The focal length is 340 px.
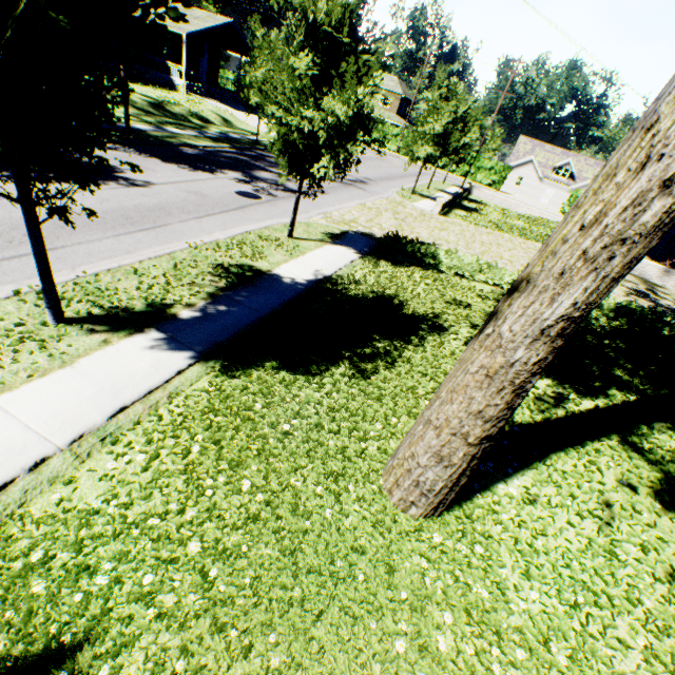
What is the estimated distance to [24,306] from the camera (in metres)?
5.38

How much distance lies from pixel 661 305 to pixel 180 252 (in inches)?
721

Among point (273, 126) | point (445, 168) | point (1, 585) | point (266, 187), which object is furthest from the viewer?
point (445, 168)

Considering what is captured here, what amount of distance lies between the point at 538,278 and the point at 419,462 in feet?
7.18

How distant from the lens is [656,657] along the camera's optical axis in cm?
316

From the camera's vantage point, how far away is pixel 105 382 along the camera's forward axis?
15.3ft

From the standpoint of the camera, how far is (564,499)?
449 centimetres

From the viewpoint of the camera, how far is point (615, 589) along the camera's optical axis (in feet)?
11.9

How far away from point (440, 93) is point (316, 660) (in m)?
26.7

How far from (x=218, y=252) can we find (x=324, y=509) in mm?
7064

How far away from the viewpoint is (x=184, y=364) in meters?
5.33

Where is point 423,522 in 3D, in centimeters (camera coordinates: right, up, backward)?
(100, -214, -391)

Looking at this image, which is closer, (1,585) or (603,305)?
(1,585)

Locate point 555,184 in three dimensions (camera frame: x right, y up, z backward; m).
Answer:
(34.71, 24.45, -53.78)

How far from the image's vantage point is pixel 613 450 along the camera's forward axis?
5.38 m

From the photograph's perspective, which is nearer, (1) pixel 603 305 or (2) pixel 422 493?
(2) pixel 422 493

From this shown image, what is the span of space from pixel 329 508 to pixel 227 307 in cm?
454

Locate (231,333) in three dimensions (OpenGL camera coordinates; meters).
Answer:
(-1.97, 0.07, -6.26)

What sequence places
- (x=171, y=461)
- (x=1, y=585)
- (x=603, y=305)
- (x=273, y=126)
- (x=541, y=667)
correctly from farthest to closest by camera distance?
(x=603, y=305) > (x=273, y=126) > (x=171, y=461) > (x=541, y=667) > (x=1, y=585)

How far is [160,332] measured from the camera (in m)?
5.76

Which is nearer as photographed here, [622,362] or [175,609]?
[175,609]

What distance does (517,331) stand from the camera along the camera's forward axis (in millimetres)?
2699

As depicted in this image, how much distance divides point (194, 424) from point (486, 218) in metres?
26.6
